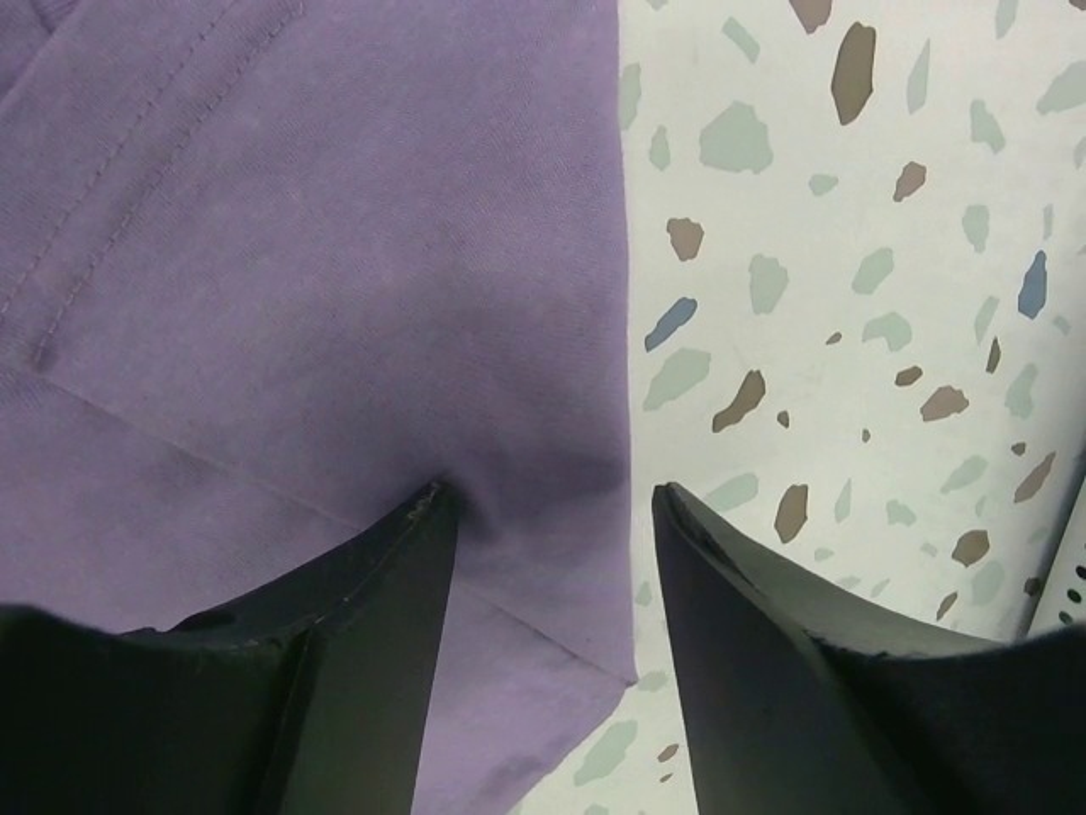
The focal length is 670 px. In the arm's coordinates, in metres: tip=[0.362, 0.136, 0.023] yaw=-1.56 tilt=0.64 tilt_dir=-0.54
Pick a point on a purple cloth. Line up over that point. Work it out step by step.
Purple cloth: at (314, 238)
Spot straight below the gripper: (534, 478)
Gap right in the image: about -0.043 m
Gap up in the image: about 0.056 m
Image right, in the arm's axes = (cos(yaw), sin(yaw)) = (cos(-1.56), sin(-1.56)) = (0.011, -1.000)
Image up, in the arm's axes = (-sin(yaw), cos(yaw)) = (1.000, 0.011)
Move = gap right * image right + gap up * image up = -0.043 * (0.011, -1.000) + 0.056 * (1.000, 0.011) = (0.056, 0.044) m
New position = tip + move = (0.362, 0.136) + (0.056, 0.044) = (0.418, 0.180) m
Length of the move = sqrt(0.056^2 + 0.044^2) = 0.071 m
Lined up before moving (within 0.02 m)? 0.071 >= 0.02, so no
